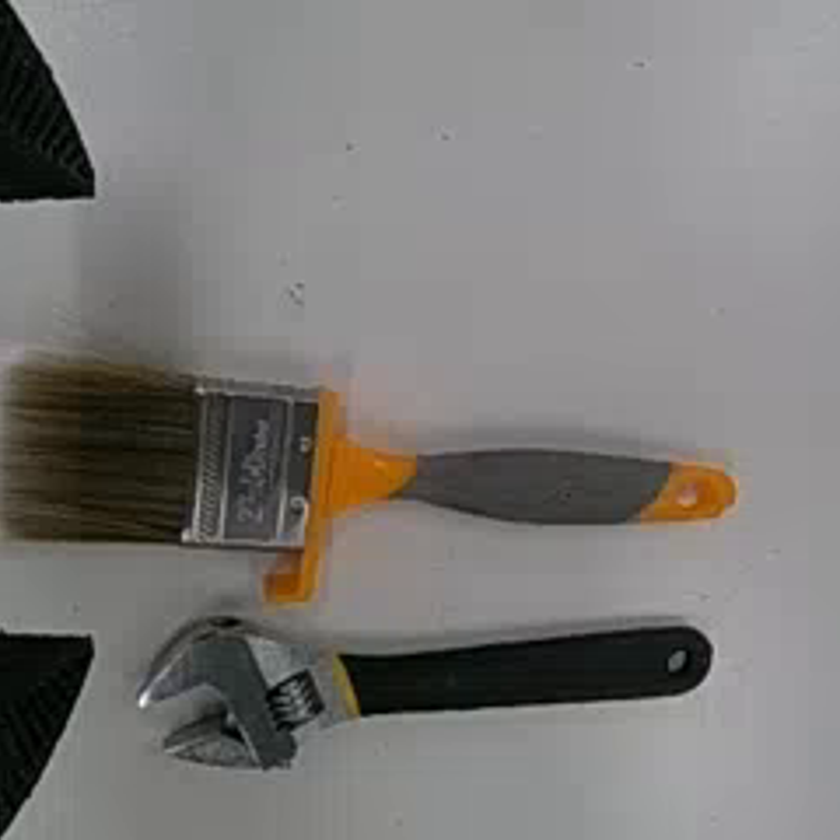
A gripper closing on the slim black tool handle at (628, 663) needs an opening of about 0.9 inches.
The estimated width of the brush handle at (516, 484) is 0.9 inches.
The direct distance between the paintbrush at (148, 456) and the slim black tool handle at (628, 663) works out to 6.8 inches.
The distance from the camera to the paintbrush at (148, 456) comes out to 8.2 inches.
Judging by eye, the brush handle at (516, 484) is 9.2 inches from the camera.
